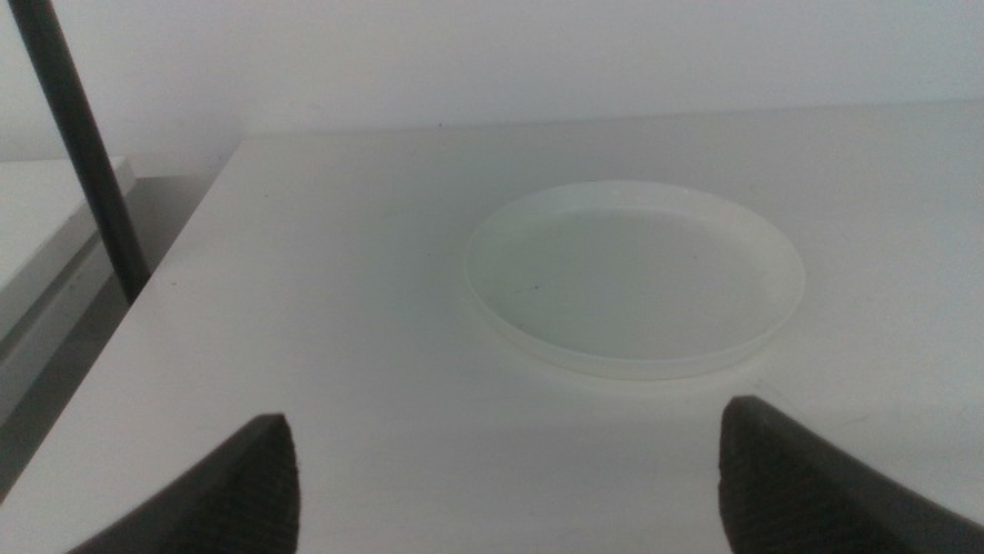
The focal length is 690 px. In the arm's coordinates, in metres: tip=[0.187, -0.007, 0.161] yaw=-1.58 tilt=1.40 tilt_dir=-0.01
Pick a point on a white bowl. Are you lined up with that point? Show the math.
White bowl: pixel (637, 277)
Spot straight below the gripper: below the picture
Gap right in the picture ≈ 0.080 m
Gap up in the picture ≈ 0.260 m
Picture right, in the arm's axes = (cos(yaw), sin(yaw)) = (cos(-1.58), sin(-1.58)) = (-0.009, -1.000)
Picture up, in the arm's axes = (-sin(yaw), cos(yaw)) = (1.000, -0.009)
Move = gap right × picture right + gap up × picture up = 0.080 × (-0.009, -1.000) + 0.260 × (1.000, -0.009) = (0.259, -0.082) m
Target = tip + move = (0.187, -0.007) + (0.259, -0.082) = (0.446, -0.089) m
Length of the move = √(0.259² + (-0.082)²) = 0.272 m
Lined up (within 0.02 m)? 0.272 ≥ 0.02, so no
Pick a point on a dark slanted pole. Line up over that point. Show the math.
Dark slanted pole: pixel (85, 146)
Spot straight below the gripper: below the picture
Gap right in the picture ≈ -0.239 m
Gap up in the picture ≈ 0.304 m
Picture right, in the arm's axes = (cos(yaw), sin(yaw)) = (cos(-1.58), sin(-1.58)) = (-0.009, -1.000)
Picture up, in the arm's axes = (-sin(yaw), cos(yaw)) = (1.000, -0.009)
Move = gap right × picture right + gap up × picture up = -0.239 × (-0.009, -1.000) + 0.304 × (1.000, -0.009) = (0.306, 0.236) m
Target = tip + move = (0.187, -0.007) + (0.306, 0.236) = (0.493, 0.229) m
Length of the move = √(0.306² + 0.236²) = 0.386 m
Lined up before moving (within 0.02 m)? 0.386 ≥ 0.02, so no
